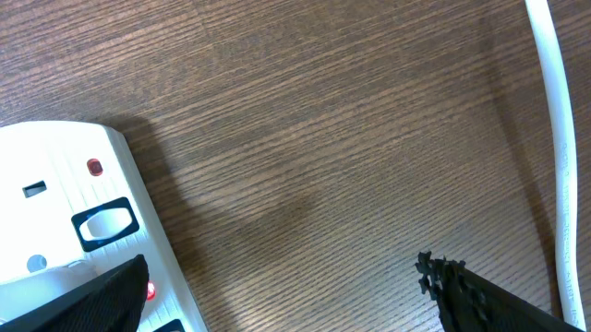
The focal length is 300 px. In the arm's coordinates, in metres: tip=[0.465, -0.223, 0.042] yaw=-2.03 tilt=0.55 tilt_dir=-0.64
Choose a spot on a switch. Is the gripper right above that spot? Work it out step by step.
Switch: at (104, 224)
Spot straight below the gripper: (281, 249)
Offset right in the image ≈ -0.071 m
Offset up in the image ≈ 0.013 m
Image right, in the arm's axes = (cos(yaw), sin(yaw)) = (cos(-2.03), sin(-2.03)) = (-0.443, -0.896)
Image up, in the arm's axes = (-sin(yaw), cos(yaw)) = (0.896, -0.443)
Move = offset right × image right + offset up × image up = -0.071 × (-0.443, -0.896) + 0.013 × (0.896, -0.443) = (0.043, 0.058) m
Target = tip + move = (0.465, -0.223) + (0.043, 0.058) = (0.508, -0.165) m
Length of the move = √(0.043² + 0.058²) = 0.072 m
Lined up (within 0.02 m)? 0.072 ≥ 0.02, so no
